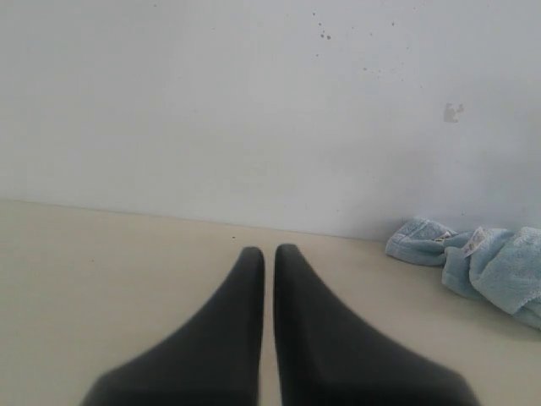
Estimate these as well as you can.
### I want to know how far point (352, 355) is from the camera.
62 mm

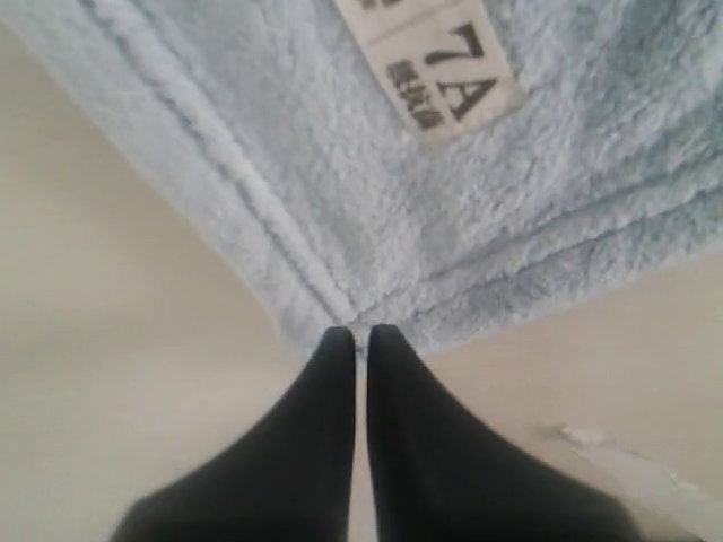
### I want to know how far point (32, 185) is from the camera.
122 mm

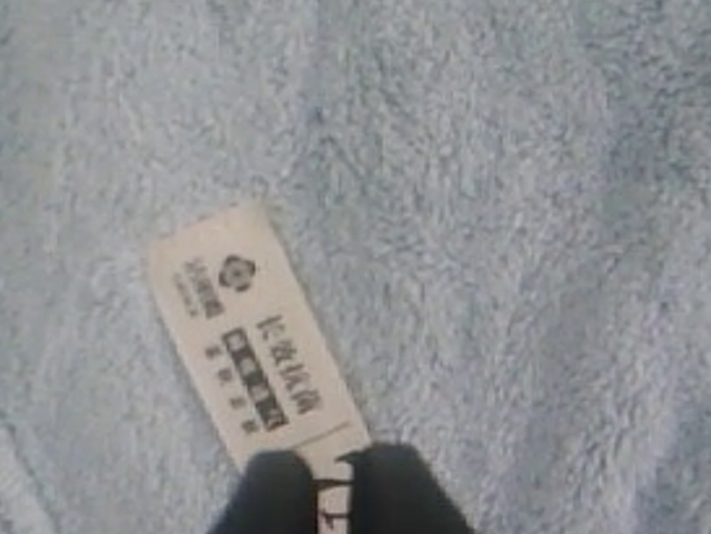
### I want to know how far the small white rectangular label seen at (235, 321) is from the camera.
191 mm

